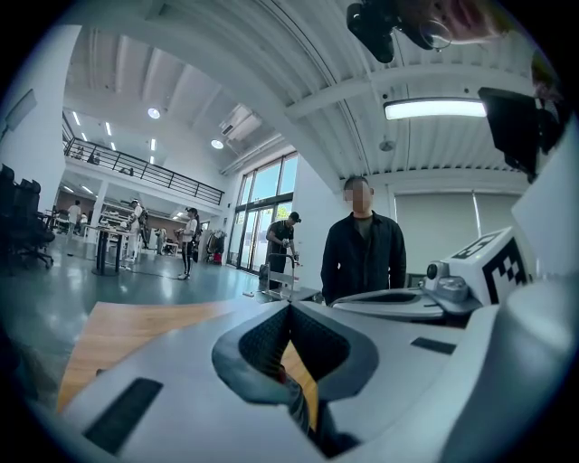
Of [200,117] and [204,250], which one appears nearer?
[200,117]

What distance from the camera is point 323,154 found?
6.890 feet

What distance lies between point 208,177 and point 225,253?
3.692 m

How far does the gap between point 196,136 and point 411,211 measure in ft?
26.280

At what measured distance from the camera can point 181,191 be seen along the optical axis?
193.08 inches

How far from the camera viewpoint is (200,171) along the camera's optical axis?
5.358 metres

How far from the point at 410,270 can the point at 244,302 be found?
8.888ft

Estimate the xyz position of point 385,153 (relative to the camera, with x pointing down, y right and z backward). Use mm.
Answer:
(-1331, 1638, -1799)

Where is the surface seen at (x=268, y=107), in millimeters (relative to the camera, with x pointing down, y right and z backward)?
(-1388, -215, -1180)

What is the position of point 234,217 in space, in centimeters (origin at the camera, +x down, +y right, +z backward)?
(-67.8, -235.9, -581.7)

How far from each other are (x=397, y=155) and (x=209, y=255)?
687.9 centimetres

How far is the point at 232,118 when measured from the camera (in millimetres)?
3846

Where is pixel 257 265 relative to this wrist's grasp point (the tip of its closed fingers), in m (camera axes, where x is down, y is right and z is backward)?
(1.043, -1.024, -4.314)

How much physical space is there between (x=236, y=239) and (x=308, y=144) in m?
4.726

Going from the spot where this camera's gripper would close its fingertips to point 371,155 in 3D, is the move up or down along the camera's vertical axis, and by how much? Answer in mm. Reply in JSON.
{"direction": "up", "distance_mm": 1378}

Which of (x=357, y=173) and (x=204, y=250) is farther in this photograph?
(x=204, y=250)

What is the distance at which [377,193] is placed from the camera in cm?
242.4

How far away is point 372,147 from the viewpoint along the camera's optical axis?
177.3cm

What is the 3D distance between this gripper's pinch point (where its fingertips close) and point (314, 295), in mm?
2625

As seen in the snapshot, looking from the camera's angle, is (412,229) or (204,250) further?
(204,250)

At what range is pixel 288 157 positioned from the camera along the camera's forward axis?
4486 millimetres

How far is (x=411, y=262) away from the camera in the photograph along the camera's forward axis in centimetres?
194.2

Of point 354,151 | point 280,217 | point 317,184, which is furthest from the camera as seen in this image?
point 280,217

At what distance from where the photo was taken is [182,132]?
419.5 centimetres

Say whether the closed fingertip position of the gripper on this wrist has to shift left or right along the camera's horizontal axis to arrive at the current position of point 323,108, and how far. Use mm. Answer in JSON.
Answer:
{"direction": "right", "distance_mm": 432}

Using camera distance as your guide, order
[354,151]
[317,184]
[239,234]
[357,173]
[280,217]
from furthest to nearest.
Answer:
[239,234] > [280,217] > [317,184] > [357,173] > [354,151]

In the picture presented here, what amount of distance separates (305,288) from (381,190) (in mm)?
2586
